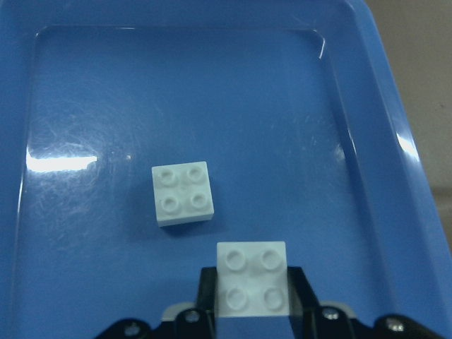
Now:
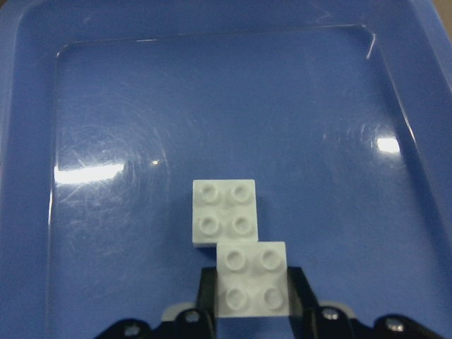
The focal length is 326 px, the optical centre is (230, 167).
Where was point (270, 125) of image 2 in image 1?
[226, 112]
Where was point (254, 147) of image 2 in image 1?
[211, 130]
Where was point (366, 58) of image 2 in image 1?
[318, 59]
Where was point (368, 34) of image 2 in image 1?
[319, 38]
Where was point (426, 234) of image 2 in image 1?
[352, 211]
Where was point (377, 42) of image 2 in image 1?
[326, 45]
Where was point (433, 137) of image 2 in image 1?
[364, 130]
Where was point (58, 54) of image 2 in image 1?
[37, 34]
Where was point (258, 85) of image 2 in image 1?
[219, 76]
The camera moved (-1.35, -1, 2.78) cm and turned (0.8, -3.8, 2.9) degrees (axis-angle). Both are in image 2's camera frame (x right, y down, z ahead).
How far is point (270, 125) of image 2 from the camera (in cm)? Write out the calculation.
Same point in image 1: (226, 112)
Lens distortion: small
Corrected for the turn = (226, 112) rotated by (-0.8, 3.8, -2.9) degrees = (245, 116)
Parallax in x = 245 - 270 = -25 px
Pixels from centre = 245 - 230 = 15 px
Depth = (focal length * move right - pixels from centre * move ahead) / parallax = (326 * (-1.35) - 15 * 2.78) / (-25) = (-440.1 - 41.7) / (-25) = -481.8 / (-25) = 19.3 cm
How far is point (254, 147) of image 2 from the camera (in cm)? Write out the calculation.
Same point in image 1: (211, 130)
Lens distortion: small
Corrected for the turn = (211, 130) rotated by (-0.8, 3.8, -2.9) degrees = (231, 135)
Parallax in x = 231 - 254 = -23 px
Pixels from centre = 231 - 230 = 1 px
Depth = (focal length * move right - pixels from centre * move ahead) / parallax = (326 * (-1.35) - 1 * 2.78) / (-23) = (-440.1 - 2.78) / (-23) = -442.88 / (-23) = 19.3 cm
